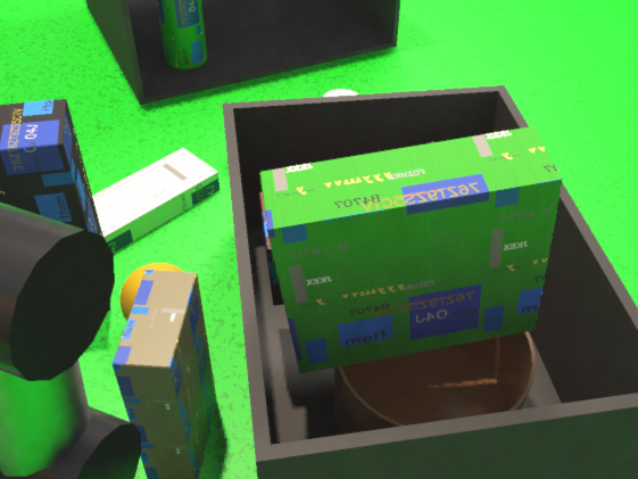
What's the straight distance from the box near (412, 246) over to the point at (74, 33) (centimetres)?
87.5 cm

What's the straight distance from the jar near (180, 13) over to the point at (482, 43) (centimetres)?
48.5 cm

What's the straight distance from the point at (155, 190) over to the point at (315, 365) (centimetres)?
36.3 cm

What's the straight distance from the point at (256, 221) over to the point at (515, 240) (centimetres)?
39.4 cm

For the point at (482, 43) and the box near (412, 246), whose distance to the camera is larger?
the point at (482, 43)

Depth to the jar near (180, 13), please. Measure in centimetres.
102.3 cm

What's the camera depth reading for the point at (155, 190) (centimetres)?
86.2 cm

